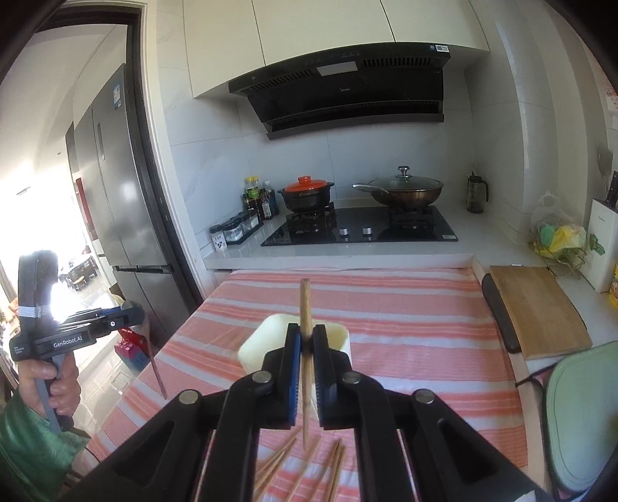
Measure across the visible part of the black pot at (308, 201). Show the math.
True span ≈ 19.7 cm
Edge pixels: (284, 202), (329, 195)
Span in pixels = √((329 - 284)² + (202 - 195)²) = 46 px
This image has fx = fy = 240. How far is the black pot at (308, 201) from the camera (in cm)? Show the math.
Depth = focal length × true span / span in pixels = 240 × 19.7 / 46 = 102.8 cm
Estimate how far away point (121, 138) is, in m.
0.707
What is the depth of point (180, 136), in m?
0.770
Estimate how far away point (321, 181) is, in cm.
98.1
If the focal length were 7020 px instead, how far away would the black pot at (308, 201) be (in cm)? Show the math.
Depth = focal length × true span / span in pixels = 7020 × 19.7 / 46 = 3006.4 cm
